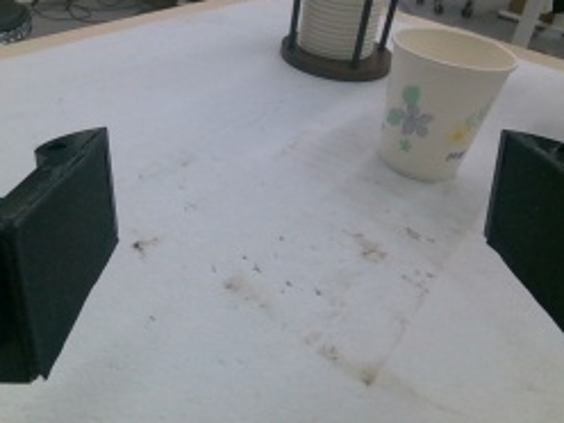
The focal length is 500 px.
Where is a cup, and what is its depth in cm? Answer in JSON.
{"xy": [453, 67], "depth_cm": 26.4}
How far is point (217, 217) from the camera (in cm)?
26.4
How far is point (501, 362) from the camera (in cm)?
20.4
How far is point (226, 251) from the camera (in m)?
0.243
